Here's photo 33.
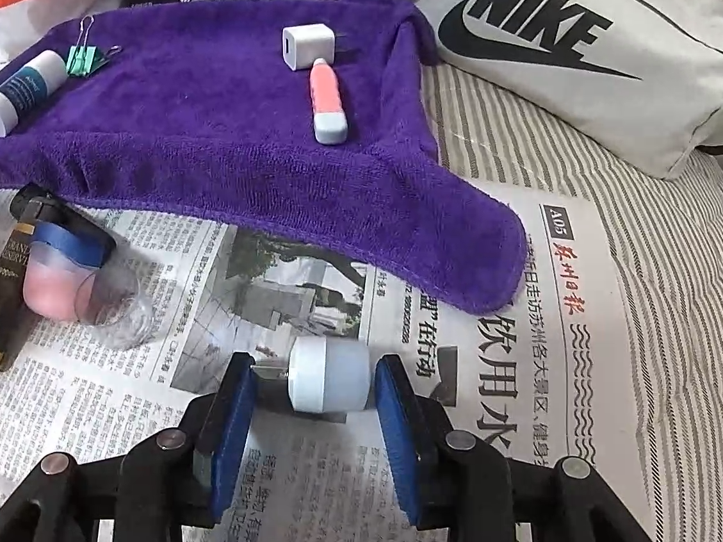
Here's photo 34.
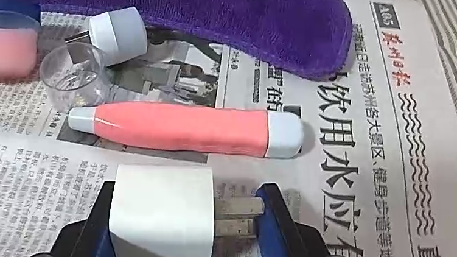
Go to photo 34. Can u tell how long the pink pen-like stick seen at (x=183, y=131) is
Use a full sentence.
At full length, the pink pen-like stick seen at (x=183, y=131) measures close to 9 cm.
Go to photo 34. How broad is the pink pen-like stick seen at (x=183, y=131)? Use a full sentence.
A gripper closing on the pink pen-like stick seen at (x=183, y=131) needs an opening of about 2 cm.
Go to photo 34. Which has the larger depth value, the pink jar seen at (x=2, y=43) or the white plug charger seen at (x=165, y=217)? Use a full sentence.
Out of the pink jar seen at (x=2, y=43) and the white plug charger seen at (x=165, y=217), the one further from the camera is the pink jar.
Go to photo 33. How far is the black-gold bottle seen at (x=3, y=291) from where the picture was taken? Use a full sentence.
The camera sees the black-gold bottle seen at (x=3, y=291) at a depth of 13 cm.
